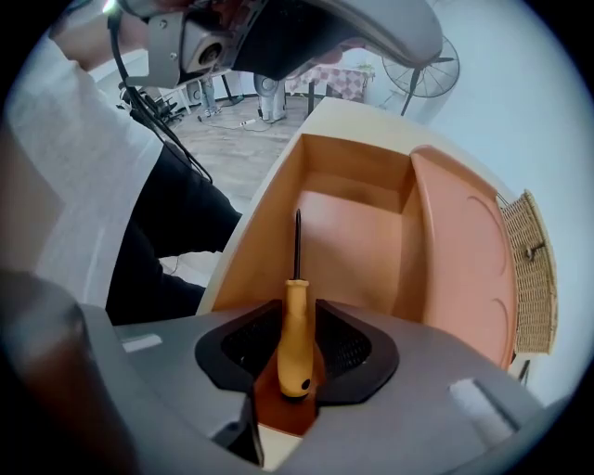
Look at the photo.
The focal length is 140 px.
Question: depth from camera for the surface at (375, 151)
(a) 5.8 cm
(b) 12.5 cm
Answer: (b) 12.5 cm

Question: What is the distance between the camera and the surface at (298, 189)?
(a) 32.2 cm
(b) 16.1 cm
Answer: (b) 16.1 cm

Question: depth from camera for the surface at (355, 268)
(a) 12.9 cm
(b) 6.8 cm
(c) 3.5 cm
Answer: (a) 12.9 cm

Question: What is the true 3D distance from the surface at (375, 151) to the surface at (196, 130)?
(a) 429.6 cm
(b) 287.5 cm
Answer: (b) 287.5 cm

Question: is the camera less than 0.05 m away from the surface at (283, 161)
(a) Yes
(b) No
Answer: (b) No

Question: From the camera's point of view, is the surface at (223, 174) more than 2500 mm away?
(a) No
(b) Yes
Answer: (a) No

